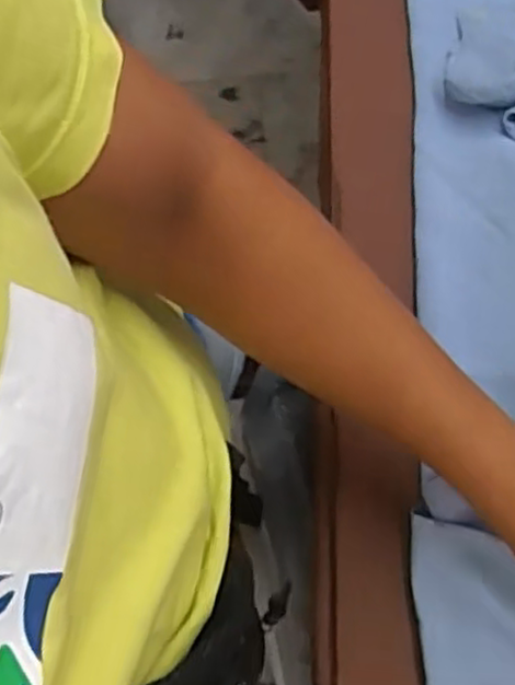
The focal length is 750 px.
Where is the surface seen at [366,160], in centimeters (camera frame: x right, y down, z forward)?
(9.2, -15.1, 60.3)

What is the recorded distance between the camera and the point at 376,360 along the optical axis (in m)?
0.34

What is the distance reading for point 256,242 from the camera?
32.8 centimetres

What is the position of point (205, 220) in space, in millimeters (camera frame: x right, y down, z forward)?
(-20, -52, 324)

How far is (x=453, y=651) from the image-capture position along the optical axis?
1.309ft

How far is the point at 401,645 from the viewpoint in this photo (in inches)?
16.67

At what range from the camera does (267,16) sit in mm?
1552

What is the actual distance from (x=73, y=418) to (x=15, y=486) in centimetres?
2.5

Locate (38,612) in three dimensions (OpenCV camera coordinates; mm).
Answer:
(-59, 75, 227)

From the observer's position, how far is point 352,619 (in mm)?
444

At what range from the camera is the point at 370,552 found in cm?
44.9

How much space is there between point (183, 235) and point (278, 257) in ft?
0.14

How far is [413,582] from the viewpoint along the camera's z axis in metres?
0.41

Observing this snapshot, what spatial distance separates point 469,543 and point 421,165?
239 millimetres

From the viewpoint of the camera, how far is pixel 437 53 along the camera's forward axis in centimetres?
49.1

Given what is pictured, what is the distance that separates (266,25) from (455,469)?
1.41 m

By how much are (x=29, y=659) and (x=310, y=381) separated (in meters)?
0.18

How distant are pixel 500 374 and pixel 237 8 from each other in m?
1.39
